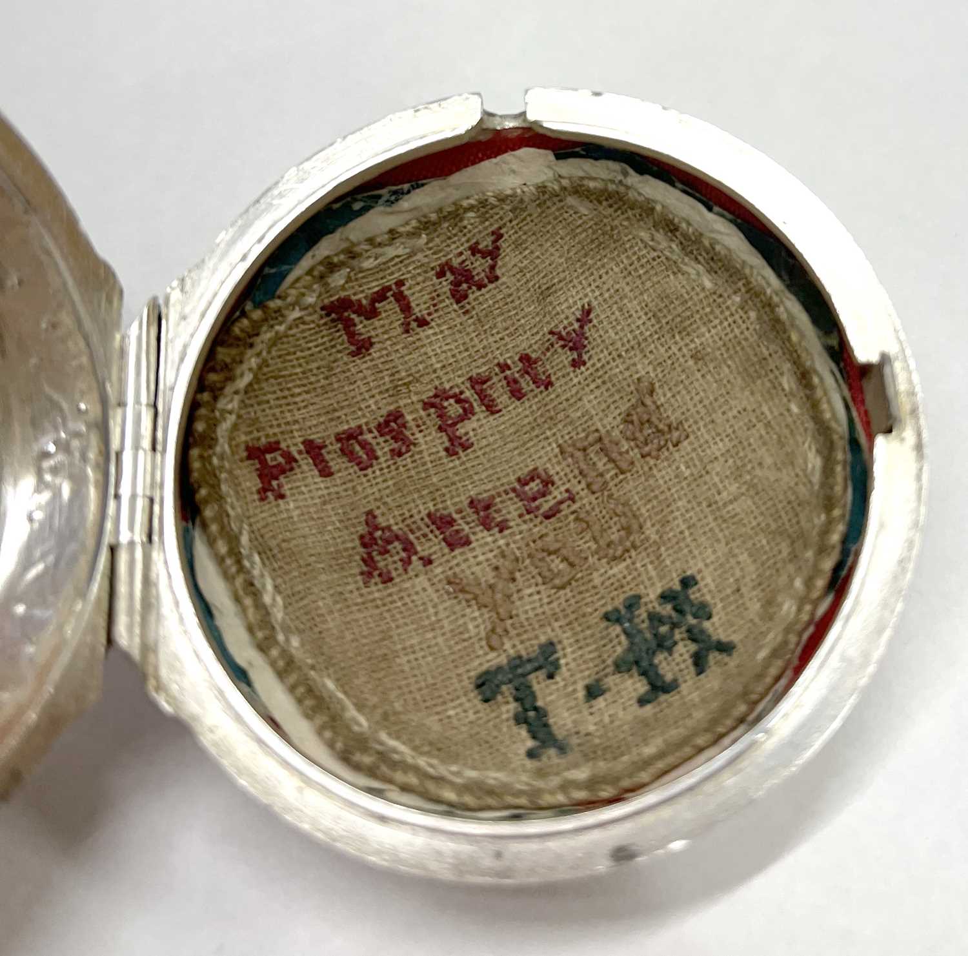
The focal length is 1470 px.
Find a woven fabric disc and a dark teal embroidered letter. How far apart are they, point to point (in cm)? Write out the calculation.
Woven fabric disc: pixel (528, 485), depth ≈ 9.2 cm
Dark teal embroidered letter: pixel (526, 696), depth ≈ 8.7 cm
Offset in the image plane ≈ 1.2 cm
Depth offset = 9.2 − 8.7 = 0.5 cm
Distance = √(offset in the image plane² + depth offset²) = √(1.2² + 0.5²) = 1.3 cm
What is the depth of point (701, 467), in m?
0.090
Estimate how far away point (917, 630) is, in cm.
9.5
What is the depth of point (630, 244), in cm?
9.0
